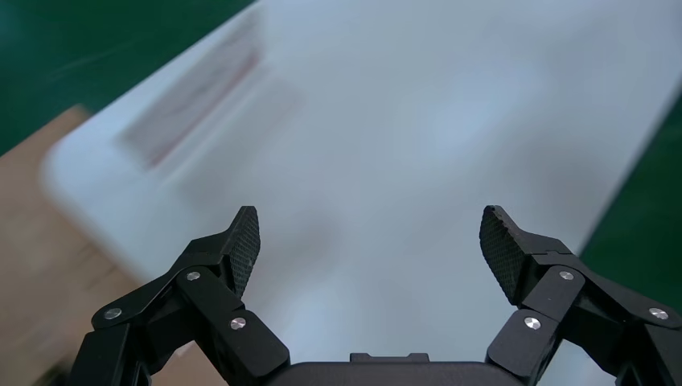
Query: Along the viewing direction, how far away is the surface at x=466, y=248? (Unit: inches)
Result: Approximately 15.3 inches.
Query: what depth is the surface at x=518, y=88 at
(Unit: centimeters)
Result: Its depth is about 44.5 centimeters.
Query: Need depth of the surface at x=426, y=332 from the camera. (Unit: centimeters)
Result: Approximately 36.1 centimeters.
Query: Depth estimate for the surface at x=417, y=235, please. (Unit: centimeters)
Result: It's 37.4 centimeters away.
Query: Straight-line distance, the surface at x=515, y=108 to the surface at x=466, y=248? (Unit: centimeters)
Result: Straight line: 19.3 centimeters.
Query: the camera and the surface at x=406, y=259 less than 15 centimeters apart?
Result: no
